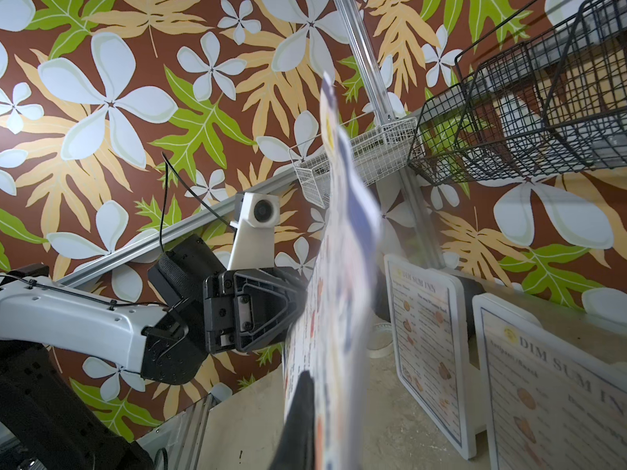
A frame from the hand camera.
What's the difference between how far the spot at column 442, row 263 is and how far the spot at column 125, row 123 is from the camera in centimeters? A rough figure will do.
20
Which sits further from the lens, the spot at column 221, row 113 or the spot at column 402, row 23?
spot at column 221, row 113
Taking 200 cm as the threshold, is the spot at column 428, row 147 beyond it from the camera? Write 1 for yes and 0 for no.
0
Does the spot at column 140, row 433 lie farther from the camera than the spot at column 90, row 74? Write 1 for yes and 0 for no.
1
